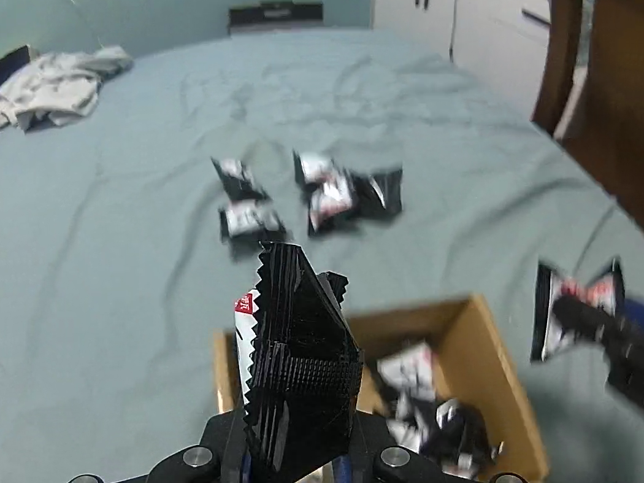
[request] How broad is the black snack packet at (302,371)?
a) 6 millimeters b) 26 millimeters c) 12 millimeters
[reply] b)
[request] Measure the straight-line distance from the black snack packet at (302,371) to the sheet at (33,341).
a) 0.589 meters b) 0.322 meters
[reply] b)
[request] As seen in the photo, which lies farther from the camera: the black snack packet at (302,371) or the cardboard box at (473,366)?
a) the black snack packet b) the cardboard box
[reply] b)
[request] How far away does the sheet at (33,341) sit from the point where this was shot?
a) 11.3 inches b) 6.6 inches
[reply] a)
